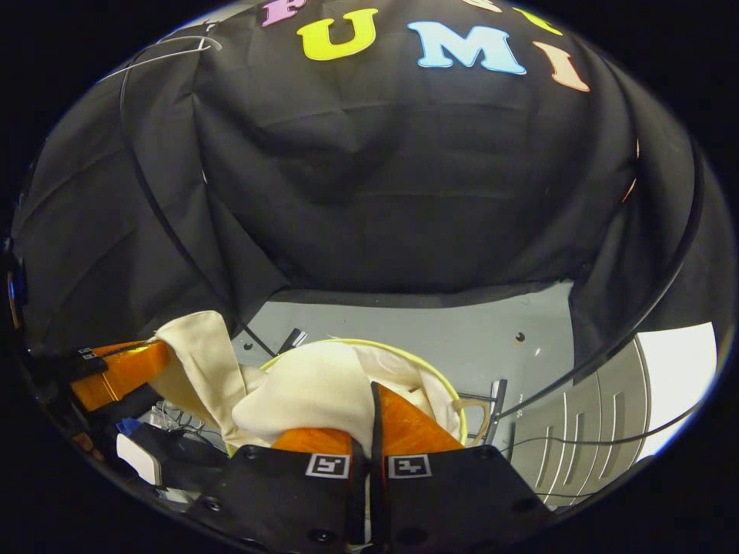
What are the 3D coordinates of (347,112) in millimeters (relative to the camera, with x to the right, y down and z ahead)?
(-64, -553, 576)

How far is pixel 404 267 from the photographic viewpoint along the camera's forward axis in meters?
0.917

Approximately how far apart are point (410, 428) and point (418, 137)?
749 mm

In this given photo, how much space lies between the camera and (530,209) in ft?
2.231

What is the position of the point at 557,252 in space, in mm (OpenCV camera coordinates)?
(756, -116, 777)

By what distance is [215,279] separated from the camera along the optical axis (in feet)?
2.668

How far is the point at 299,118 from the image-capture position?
59.1 centimetres

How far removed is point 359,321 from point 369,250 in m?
0.312

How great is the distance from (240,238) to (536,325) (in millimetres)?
1220

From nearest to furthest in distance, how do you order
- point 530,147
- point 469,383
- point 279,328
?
1. point 530,147
2. point 469,383
3. point 279,328

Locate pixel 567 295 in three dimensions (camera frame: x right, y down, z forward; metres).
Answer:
(0.916, 0.091, 0.866)

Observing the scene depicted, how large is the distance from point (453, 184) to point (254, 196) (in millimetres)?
675

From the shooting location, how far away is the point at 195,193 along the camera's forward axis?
680mm

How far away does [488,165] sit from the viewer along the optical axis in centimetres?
61.0

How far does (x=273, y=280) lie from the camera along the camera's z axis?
101.4 centimetres

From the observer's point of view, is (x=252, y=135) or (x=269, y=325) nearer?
(x=252, y=135)

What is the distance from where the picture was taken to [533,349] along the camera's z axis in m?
0.725

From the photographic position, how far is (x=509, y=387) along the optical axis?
2.102 ft

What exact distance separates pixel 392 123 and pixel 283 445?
78.2cm

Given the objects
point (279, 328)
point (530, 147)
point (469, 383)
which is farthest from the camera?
point (279, 328)

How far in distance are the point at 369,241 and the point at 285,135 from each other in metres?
0.510

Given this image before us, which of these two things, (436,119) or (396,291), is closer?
(436,119)
